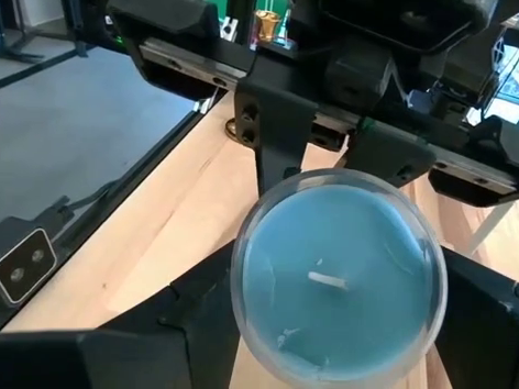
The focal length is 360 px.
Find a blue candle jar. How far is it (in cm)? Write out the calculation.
Pixel: (338, 279)
Opposite edges: (231, 278), (445, 278)
Apparent size = 445 - 231 = 214 px
Physical size ~ 5.0 cm
Distance = focal length * physical size / apparent size = 360 * 5.0 / 214 = 8.4 cm
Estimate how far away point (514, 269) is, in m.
0.418
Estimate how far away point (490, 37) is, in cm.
47.4
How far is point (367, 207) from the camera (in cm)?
8.6
